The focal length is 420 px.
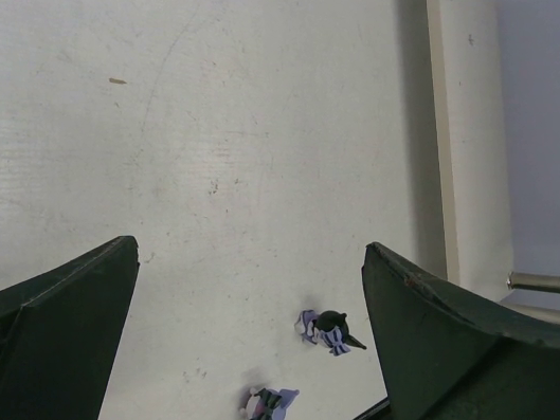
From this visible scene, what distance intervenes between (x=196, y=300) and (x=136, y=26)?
216mm

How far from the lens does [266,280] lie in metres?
0.388

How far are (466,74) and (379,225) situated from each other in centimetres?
23.5

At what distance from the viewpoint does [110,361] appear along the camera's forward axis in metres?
0.124

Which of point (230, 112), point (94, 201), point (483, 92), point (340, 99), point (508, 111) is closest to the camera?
point (94, 201)

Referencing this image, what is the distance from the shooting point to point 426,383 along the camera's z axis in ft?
0.306

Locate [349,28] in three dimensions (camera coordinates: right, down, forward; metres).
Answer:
(0.082, -0.213, 0.486)

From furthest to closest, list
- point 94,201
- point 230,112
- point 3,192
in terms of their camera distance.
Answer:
point 230,112 > point 94,201 > point 3,192

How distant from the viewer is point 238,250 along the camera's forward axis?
36.5 centimetres

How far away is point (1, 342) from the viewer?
71 mm

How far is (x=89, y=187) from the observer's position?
10.86 inches

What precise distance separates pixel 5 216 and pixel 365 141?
383 mm

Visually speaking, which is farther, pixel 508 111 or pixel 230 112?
pixel 508 111

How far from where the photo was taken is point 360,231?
492 mm

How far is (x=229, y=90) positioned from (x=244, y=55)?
3.9 cm

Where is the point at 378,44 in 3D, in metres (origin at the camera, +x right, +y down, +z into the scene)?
(0.124, -0.209, 0.526)

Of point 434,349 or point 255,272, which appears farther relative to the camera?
point 255,272

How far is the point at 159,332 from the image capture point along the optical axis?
0.311 metres

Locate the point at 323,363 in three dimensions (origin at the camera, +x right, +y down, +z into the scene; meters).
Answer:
(0.045, 0.161, 0.442)

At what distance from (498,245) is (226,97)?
1.547 ft

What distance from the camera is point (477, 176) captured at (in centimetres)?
57.3

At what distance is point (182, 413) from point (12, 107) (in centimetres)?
25.1
